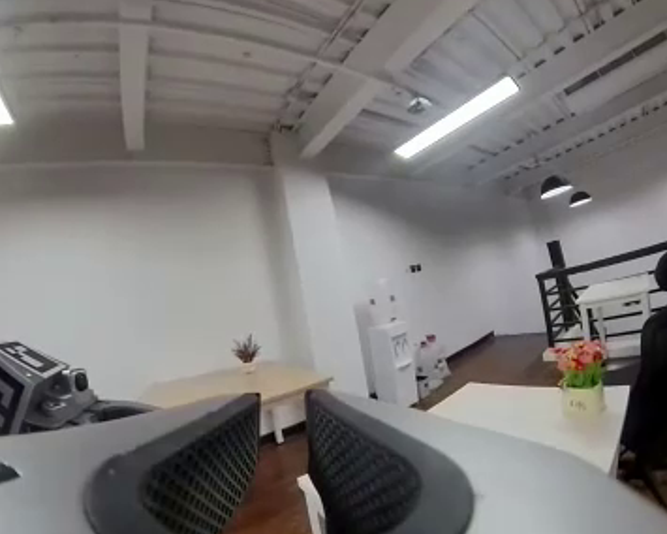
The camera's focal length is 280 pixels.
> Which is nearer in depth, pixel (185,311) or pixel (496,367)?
pixel (185,311)
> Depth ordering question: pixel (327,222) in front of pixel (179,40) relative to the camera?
no
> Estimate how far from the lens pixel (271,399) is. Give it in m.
approx. 1.45 meters
